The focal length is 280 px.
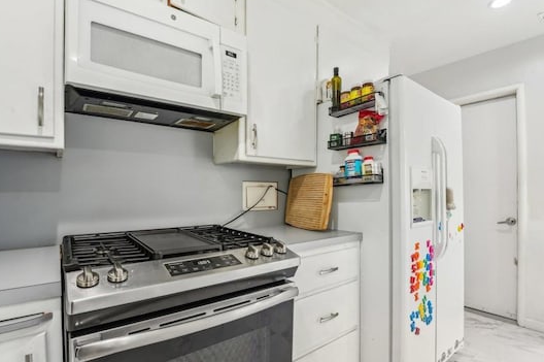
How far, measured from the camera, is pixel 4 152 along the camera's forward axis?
1125 mm

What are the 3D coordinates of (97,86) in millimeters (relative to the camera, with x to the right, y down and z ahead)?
(-648, -349, 1033)

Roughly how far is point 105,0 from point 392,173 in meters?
1.50

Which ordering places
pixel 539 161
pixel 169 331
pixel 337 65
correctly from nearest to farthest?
pixel 169 331 < pixel 337 65 < pixel 539 161

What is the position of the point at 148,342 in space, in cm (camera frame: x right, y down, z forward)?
(-35, 46, 76)

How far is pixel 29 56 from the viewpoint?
3.18 ft

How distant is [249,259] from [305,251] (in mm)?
412

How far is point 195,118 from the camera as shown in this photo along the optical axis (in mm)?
1440

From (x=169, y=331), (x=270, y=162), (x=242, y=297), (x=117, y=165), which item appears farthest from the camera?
(x=270, y=162)

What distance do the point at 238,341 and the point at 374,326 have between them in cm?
97

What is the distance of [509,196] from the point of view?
9.05 ft

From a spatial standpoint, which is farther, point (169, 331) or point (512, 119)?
point (512, 119)

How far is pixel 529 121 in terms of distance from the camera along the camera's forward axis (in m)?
2.65

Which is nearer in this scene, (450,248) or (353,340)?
(353,340)

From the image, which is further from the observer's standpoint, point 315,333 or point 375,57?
point 375,57

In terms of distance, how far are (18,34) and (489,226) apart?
367 centimetres

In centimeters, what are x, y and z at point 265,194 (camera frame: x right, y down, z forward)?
(-5, 10, 196)

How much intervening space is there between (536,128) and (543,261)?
114 cm

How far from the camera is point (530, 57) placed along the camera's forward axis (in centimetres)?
268

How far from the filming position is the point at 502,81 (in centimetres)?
281

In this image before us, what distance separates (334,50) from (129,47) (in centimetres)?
141

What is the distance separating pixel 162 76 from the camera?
1.21 meters

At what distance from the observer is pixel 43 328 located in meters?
0.73
